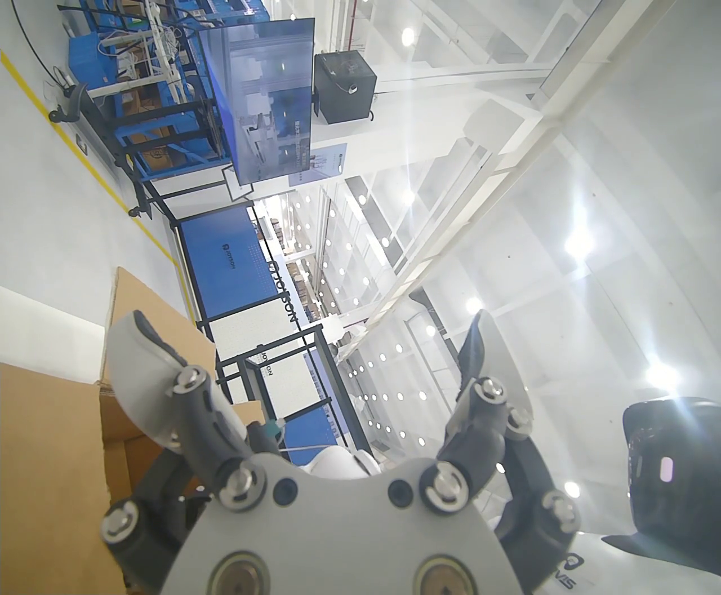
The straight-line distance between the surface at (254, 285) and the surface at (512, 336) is 4.46 m.
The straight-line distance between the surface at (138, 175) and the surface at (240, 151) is 0.99 m.
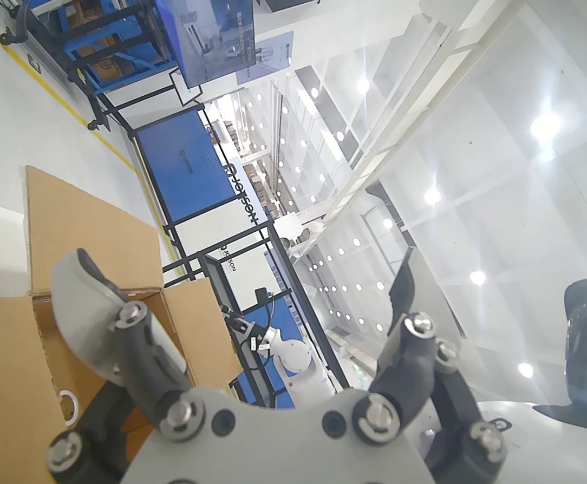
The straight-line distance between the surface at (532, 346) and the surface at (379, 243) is 3.38 m.
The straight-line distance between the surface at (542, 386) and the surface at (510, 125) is 4.35 m.
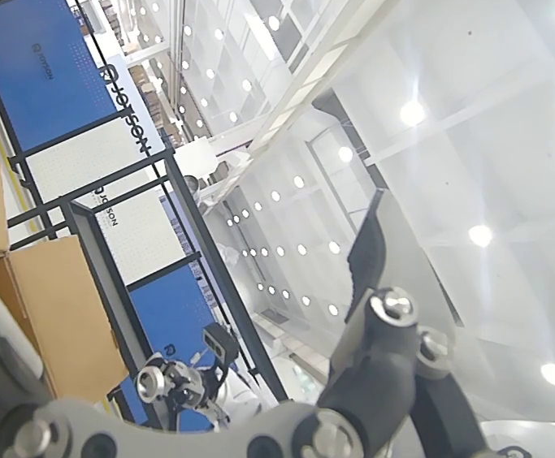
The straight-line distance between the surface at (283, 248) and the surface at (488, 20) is 4.77 m.
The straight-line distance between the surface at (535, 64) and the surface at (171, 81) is 4.78 m.
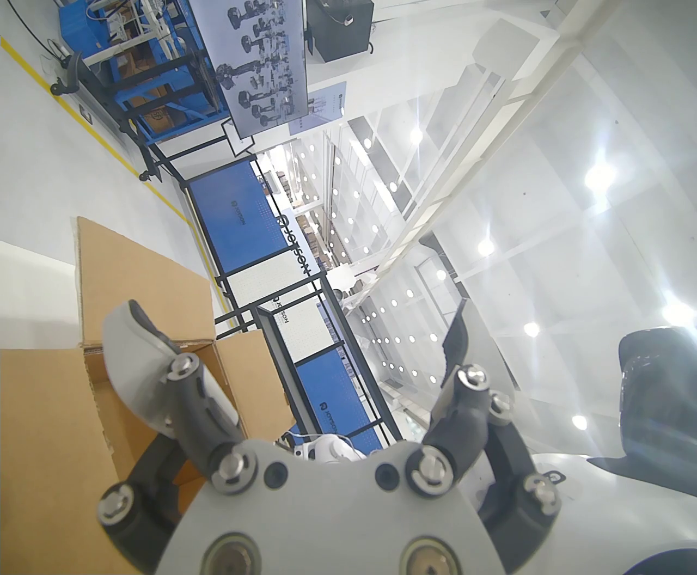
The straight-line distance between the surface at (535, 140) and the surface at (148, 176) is 5.32 m.
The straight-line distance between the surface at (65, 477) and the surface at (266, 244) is 3.30 m.
